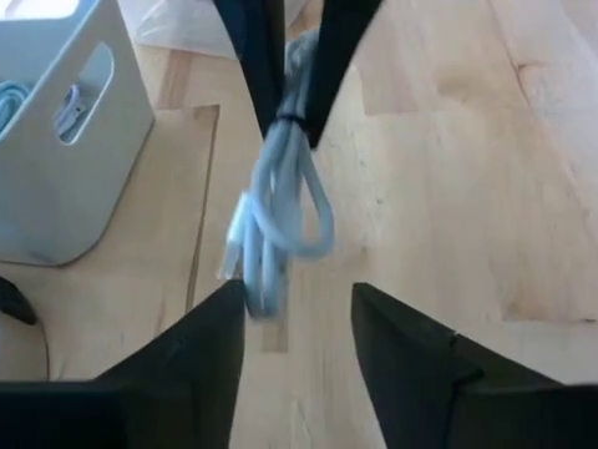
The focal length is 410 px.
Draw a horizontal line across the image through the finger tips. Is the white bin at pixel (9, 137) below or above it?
above
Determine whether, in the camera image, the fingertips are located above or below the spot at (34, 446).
above
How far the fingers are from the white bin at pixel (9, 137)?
117 millimeters
